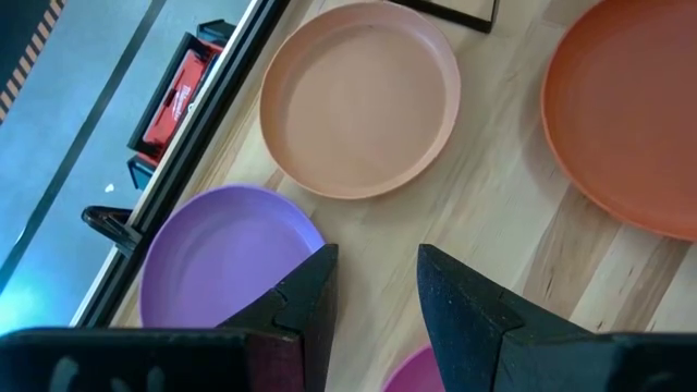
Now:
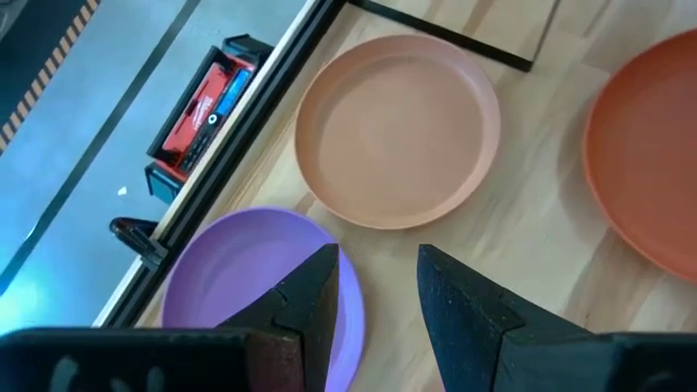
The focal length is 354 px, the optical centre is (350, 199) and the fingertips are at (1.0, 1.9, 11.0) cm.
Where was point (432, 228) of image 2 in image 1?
[400, 194]
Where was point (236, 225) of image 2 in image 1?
[209, 205]
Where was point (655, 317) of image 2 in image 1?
[616, 265]
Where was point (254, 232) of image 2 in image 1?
[226, 211]
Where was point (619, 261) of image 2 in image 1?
[580, 216]
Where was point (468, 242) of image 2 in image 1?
[435, 207]
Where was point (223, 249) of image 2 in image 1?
[197, 231]
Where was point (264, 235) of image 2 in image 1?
[236, 214]
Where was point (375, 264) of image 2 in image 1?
[345, 234]
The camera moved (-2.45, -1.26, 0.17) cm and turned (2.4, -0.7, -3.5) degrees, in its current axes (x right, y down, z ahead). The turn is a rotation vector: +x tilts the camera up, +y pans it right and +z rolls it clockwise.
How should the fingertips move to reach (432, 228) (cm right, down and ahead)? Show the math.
In image 1: (400, 194)
Lens distortion: small
Without the rotation = (400, 194) rotated by (-2.4, 0.7, 3.5) degrees = (404, 212)
Shift in x = 404 - 432 = -28 px
Pixels from centre = 404 - 350 = 54 px
Depth = (focal length × move right - pixels from centre × move ahead) / shift = (354 × (-2.45) - 54 × 0.17) / (-28) = (-867.3 - 9.18) / (-28) = -876.48 / (-28) = 31.3 cm
Right of the camera = (x - centre x) × depth / focal length = (432 - 350) × 31.3 / 354 = 7.3 cm
Down from the camera = (y - centre y) × depth / focal length = (228 - 199) × 31.3 / 354 = 2.6 cm
Offset = (right, down, depth) - fingertips = (7.3, 2.6, 31.3) - (1.0, 1.9, 11.0) = (6.3, 0.7, 20.3) cm
Is that point where the fingertips would close? no
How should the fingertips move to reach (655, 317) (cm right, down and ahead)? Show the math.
In image 1: (616, 265)
Lens distortion: small
Without the rotation = (616, 265) rotated by (-2.4, 0.7, 3.5) degrees = (620, 298)
Shift in x = 620 - 655 = -35 px
Pixels from centre = 620 - 350 = 270 px
Depth = (focal length × move right - pixels from centre × move ahead) / shift = (354 × (-2.45) - 270 × 0.17) / (-35) = (-867.3 - 45.9) / (-35) = -913.2 / (-35) = 26.1 cm
Right of the camera ≈ 22.8 cm
Down from the camera ≈ 8.9 cm
Offset = (right, down, depth) - fingertips = (22.8, 8.9, 26.1) - (1.0, 1.9, 11.0) = (21.8, 7.0, 15.1) cm
Is that point where the fingertips would close? no
